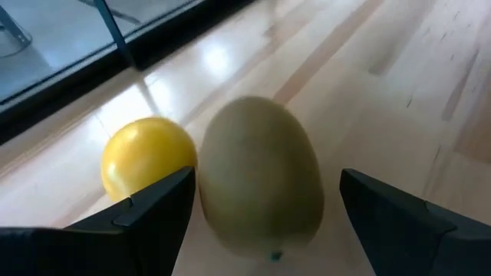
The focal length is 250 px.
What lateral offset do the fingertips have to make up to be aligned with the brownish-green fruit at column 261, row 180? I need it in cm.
0.5 centimeters to the left
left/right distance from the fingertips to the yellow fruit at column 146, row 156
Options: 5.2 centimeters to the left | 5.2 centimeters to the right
5.2 centimeters to the left
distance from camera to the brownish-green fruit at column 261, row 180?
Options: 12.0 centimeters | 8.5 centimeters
8.5 centimeters
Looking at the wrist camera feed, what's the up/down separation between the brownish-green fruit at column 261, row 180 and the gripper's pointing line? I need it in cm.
1.4 centimeters up
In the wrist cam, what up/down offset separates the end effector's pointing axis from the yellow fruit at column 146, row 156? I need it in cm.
1.4 centimeters up
